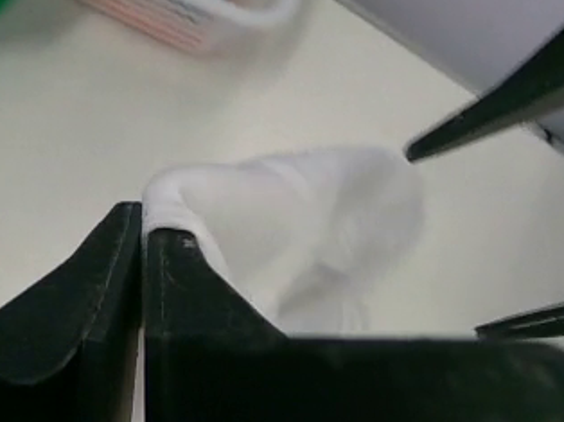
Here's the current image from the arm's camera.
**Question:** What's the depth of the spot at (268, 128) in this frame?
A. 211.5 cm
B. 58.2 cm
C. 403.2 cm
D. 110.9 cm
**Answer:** B

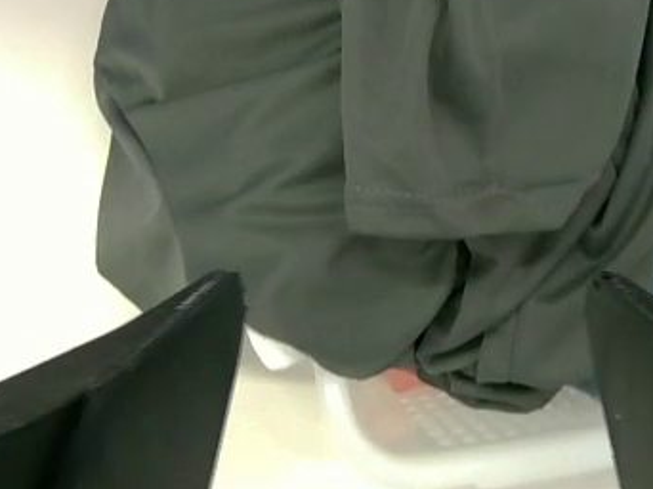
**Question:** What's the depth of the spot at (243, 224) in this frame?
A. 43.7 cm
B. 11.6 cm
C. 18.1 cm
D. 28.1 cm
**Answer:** D

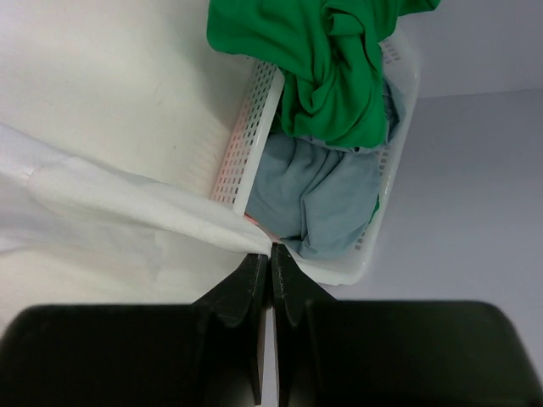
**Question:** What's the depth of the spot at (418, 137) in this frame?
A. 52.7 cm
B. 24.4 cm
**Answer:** A

